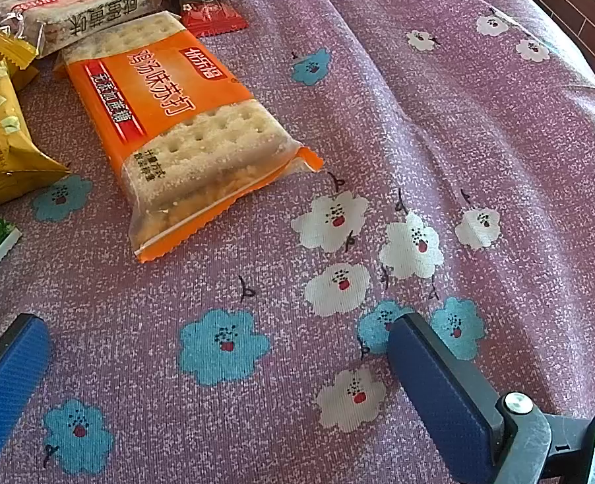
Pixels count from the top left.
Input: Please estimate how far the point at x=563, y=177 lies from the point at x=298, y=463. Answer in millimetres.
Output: 165 millimetres
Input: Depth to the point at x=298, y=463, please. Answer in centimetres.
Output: 10 centimetres
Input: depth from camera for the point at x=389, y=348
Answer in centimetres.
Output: 11 centimetres
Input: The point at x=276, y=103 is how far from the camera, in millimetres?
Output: 164 millimetres
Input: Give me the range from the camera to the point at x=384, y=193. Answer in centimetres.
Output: 14 centimetres
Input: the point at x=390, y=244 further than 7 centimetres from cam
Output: Yes
